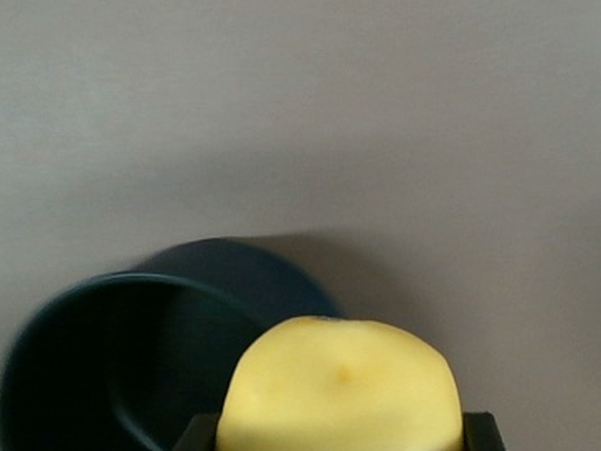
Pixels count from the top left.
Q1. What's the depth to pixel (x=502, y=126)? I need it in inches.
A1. 12.3 inches

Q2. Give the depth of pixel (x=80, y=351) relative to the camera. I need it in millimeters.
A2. 358 millimeters

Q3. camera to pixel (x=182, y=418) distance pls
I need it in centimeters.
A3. 38.0 centimeters

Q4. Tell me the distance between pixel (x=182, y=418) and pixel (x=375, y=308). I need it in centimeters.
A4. 12.9 centimeters

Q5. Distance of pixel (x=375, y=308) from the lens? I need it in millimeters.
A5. 353 millimeters

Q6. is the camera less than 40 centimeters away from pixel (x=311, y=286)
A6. Yes

